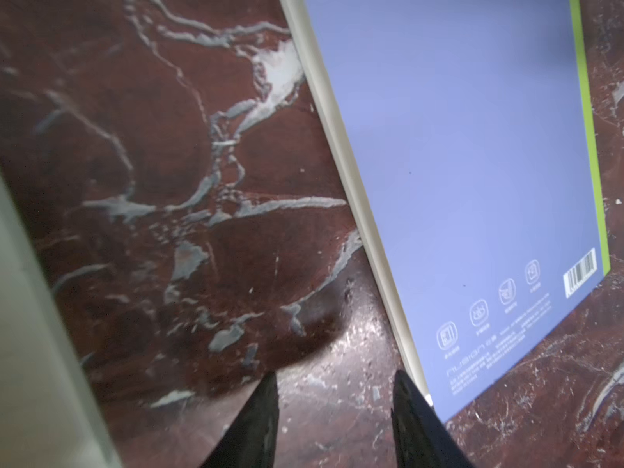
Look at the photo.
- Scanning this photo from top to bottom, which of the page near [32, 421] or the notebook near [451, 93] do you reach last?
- the page
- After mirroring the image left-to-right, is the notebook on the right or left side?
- left
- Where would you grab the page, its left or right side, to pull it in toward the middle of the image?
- right
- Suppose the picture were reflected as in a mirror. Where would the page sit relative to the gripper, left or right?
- right
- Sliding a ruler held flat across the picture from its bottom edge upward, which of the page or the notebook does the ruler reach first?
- the page
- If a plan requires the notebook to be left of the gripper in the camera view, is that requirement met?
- no
